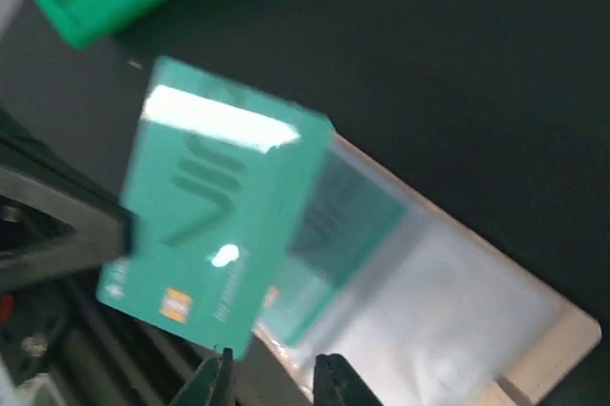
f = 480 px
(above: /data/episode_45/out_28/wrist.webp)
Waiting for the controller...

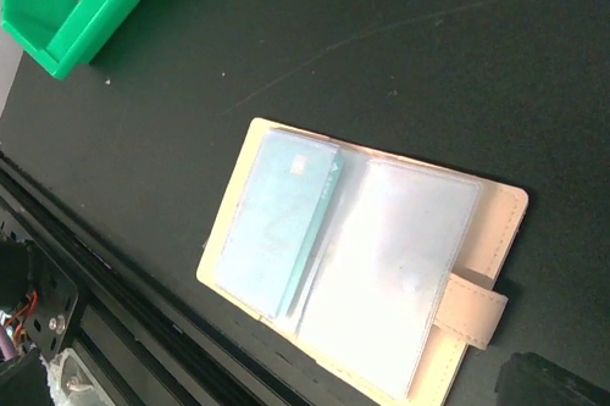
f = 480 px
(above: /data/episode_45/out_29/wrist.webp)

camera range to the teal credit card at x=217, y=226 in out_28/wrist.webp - 15cm.
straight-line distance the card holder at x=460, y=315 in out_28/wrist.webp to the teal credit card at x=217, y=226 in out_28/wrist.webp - 11cm.
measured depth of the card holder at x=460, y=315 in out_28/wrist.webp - 19cm.
